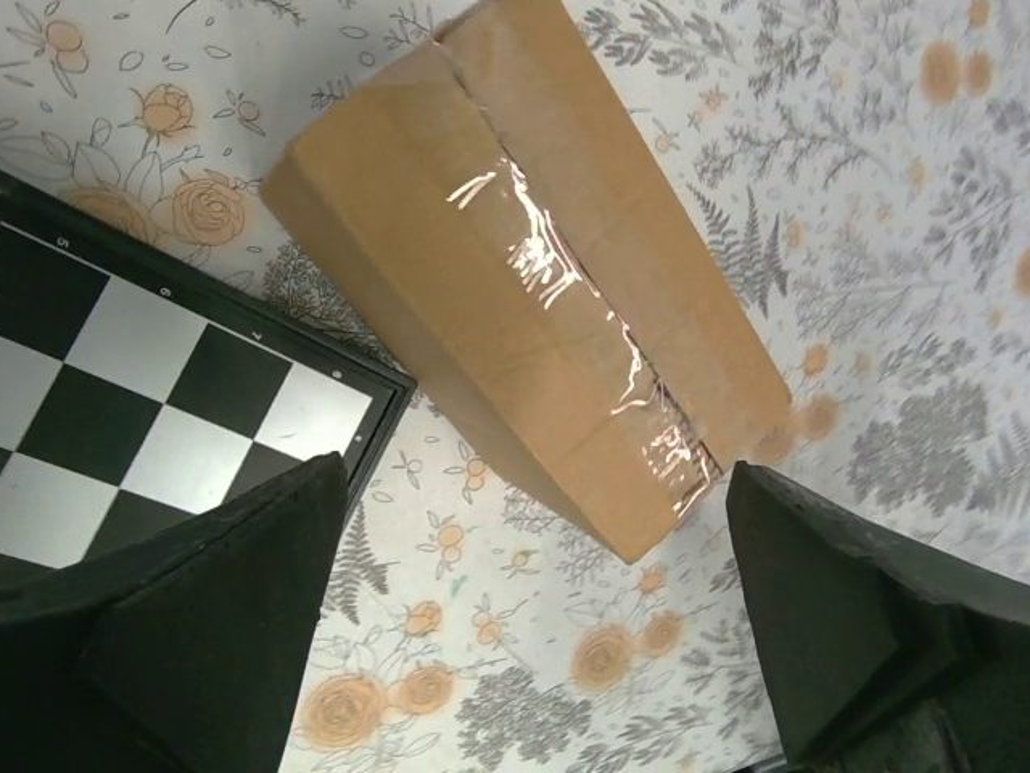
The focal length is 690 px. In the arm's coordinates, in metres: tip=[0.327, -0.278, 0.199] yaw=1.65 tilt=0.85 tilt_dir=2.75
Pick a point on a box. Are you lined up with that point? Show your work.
Box: pixel (473, 200)
Going straight down, the gripper lands at: (360, 388)
Error right in the image ≈ 0.011 m
Error up in the image ≈ 0.066 m
Image right, in the arm's axes = (cos(yaw), sin(yaw)) = (cos(1.65), sin(1.65)) = (-0.079, 0.997)
Image up, in the arm's axes = (-sin(yaw), cos(yaw)) = (-0.997, -0.079)
Move = error right · image right + error up · image up = 0.011 · (-0.079, 0.997) + 0.066 · (-0.997, -0.079) = (-0.067, 0.006) m
Goal = tip + move = (0.327, -0.278) + (-0.067, 0.006) = (0.260, -0.272) m
Distance to move = √((-0.067)² + 0.006²) = 0.067 m
Lined up (within 0.02 m)? 0.067 ≥ 0.02, so no
